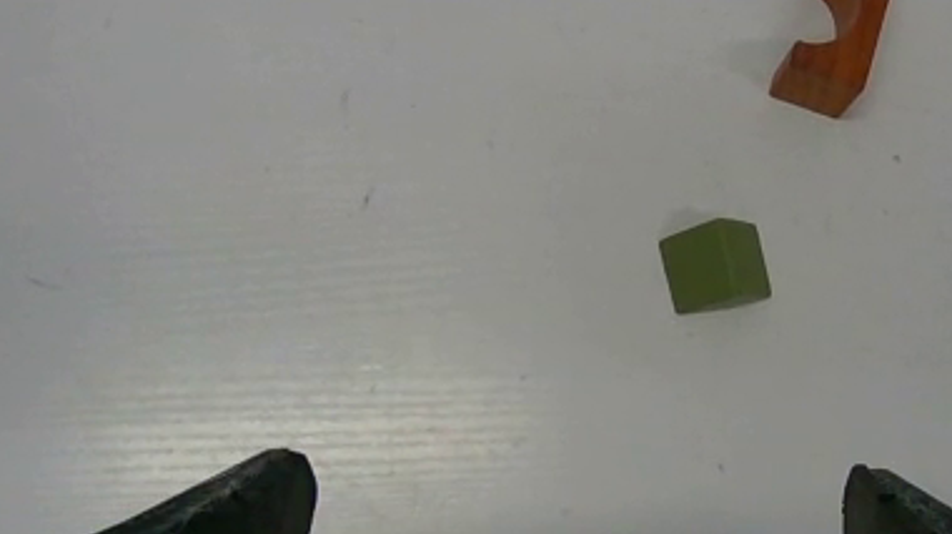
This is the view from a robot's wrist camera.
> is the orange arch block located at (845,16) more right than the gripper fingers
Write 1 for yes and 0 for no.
1
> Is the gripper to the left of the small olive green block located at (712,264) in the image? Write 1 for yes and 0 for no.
1
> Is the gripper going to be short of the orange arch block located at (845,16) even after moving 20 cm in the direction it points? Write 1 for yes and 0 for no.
1
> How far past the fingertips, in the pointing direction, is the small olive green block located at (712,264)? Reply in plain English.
Approximately 17.7 cm.
